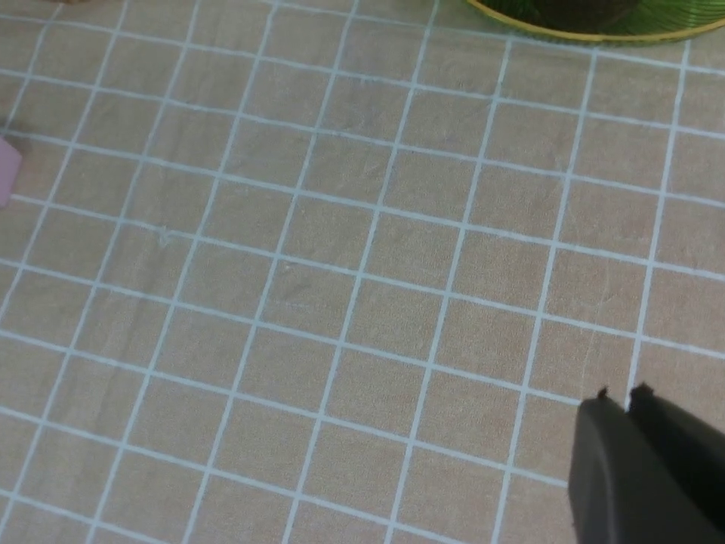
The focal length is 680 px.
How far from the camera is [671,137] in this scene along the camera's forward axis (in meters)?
0.38

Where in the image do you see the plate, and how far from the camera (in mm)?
(612, 31), 386 mm

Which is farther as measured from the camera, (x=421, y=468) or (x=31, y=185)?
(x=31, y=185)

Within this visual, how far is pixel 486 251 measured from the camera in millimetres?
368

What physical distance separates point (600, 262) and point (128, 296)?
25.7 centimetres

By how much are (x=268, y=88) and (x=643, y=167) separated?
0.22 meters

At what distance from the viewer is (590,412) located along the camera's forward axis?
0.342 feet

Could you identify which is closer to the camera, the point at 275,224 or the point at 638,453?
the point at 638,453

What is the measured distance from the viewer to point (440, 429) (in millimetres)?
342

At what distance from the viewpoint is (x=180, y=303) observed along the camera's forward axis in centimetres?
37.9

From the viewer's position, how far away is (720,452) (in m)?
0.09

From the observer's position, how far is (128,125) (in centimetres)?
41.9

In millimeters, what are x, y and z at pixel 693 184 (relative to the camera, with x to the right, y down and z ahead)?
(174, -46, 366)

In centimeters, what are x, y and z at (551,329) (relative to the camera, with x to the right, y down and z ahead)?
(9.6, 2.9, 35.0)

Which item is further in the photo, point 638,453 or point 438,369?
point 438,369

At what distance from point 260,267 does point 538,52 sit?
0.665 feet

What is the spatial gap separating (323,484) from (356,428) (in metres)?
0.03

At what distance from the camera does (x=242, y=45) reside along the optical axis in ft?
1.40
